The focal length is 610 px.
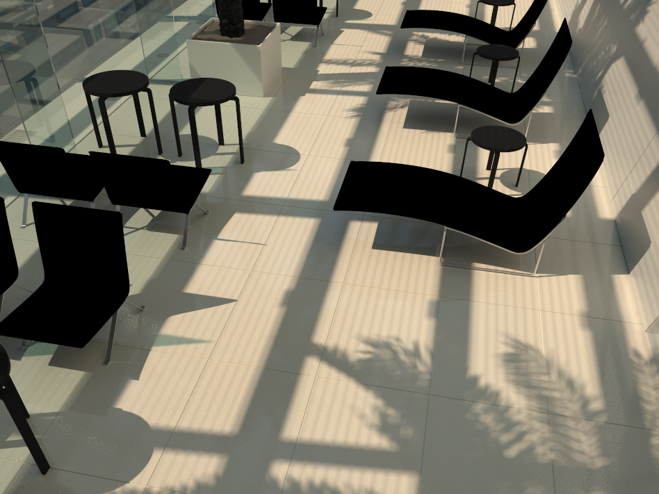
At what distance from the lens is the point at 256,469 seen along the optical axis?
363 cm

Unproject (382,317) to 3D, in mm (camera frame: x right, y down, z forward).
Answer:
(430, 565, 4879)

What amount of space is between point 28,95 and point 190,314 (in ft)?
9.75

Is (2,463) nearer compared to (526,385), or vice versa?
(2,463)

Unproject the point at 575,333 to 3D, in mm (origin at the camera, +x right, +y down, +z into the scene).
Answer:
(1942, 678, 4766)

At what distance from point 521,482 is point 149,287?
3.31 m

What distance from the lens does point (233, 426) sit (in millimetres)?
3908

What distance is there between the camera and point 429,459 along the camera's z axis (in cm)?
372

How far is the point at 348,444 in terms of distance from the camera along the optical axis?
381 cm

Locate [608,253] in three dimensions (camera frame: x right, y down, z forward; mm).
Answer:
(2575, 66, 5699)

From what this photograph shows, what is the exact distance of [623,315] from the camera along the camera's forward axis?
16.3 feet

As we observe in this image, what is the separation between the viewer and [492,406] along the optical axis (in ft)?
13.5

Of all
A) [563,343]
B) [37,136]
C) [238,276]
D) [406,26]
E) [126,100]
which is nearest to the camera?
[563,343]

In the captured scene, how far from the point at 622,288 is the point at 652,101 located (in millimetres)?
2200

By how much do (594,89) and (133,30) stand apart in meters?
6.04

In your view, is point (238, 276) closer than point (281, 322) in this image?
No

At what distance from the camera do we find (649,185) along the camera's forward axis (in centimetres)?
572

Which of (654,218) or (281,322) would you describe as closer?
(281,322)

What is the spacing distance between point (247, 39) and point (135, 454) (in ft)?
20.5

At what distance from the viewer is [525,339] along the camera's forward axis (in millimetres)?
4696

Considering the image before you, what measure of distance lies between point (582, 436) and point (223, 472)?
2375 millimetres

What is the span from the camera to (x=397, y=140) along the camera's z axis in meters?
7.57

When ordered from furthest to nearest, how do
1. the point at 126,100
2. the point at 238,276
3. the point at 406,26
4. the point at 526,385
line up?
the point at 406,26 → the point at 126,100 → the point at 238,276 → the point at 526,385
